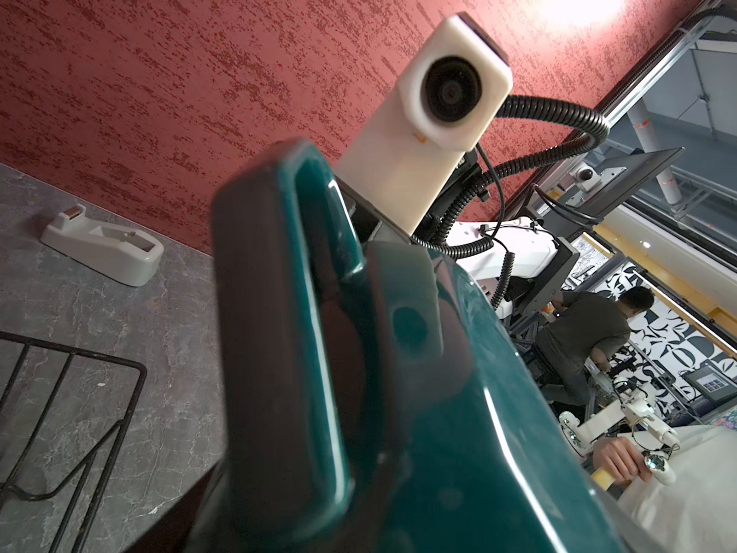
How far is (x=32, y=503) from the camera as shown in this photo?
27.9 cm

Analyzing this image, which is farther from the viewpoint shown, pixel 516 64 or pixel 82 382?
pixel 516 64

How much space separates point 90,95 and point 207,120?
0.152 metres

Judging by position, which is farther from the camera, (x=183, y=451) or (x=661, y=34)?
(x=661, y=34)

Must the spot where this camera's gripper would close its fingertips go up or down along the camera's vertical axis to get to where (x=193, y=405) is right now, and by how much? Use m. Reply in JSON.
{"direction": "down", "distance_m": 0.102}

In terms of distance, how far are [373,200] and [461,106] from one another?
5.4 centimetres

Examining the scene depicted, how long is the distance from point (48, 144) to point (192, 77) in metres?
0.246

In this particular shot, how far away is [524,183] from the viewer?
696mm

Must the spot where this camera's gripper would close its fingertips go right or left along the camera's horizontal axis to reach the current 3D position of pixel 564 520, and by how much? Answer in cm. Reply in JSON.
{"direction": "right", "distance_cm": 2.1}

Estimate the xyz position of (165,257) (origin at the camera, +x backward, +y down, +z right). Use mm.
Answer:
(-537, -29, -330)

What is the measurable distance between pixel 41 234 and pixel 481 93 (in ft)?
1.863

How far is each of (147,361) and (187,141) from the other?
0.340m

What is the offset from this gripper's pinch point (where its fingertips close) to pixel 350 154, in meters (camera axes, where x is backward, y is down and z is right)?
(-0.050, -0.103, -0.016)

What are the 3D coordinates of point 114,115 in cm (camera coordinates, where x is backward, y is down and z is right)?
(-51.0, -23.3, -39.0)

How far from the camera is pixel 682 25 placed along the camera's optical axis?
54.8 centimetres

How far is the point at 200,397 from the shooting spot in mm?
420

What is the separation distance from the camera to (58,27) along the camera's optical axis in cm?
44.4

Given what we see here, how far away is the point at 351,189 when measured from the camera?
14.7 centimetres

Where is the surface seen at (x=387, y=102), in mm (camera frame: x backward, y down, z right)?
(-127, -67, 8)

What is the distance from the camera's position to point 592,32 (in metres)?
0.541

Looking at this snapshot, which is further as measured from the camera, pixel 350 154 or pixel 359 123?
pixel 359 123

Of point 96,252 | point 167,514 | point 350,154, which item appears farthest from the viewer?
point 96,252

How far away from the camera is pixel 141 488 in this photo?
1.067ft

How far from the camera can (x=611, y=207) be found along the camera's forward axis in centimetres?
55.6

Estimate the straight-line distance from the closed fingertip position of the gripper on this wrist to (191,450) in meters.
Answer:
0.374

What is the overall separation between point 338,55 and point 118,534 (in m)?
0.614

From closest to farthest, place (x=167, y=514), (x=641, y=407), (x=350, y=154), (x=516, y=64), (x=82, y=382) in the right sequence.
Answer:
(x=167, y=514), (x=350, y=154), (x=82, y=382), (x=516, y=64), (x=641, y=407)
